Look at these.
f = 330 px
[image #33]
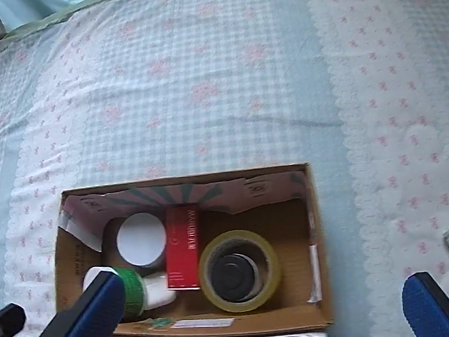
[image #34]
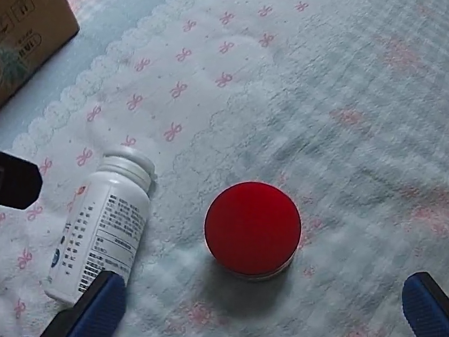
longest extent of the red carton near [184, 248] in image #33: 10.3 cm
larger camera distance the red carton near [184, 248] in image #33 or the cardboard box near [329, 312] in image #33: The red carton
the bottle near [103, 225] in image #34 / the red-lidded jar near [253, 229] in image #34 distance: 8.5 cm
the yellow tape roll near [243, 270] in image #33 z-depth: 35.7 cm
